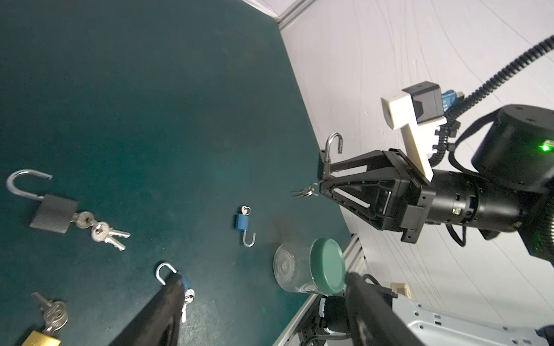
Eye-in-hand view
Could you check if the point at (409, 57) is closer to the camera than 300 mm? Write 1 for yes and 0 for no.
0
Less than 86 mm from the camera: is that where the point at (18, 267) is? Write 1 for yes and 0 for no.
0
Quick one: depth of the point at (136, 10)? (in mm)
It's about 346 mm away.
please estimate depth for the point at (65, 211)
(in mm)
That's 222 mm.
In terms of distance from the camera, does the point at (81, 179) exceed the point at (264, 188)? Write 1 for yes and 0 for no.
0
Give me the range from the camera to the point at (289, 97). (in mm)
Roughly 668 mm from the viewpoint.
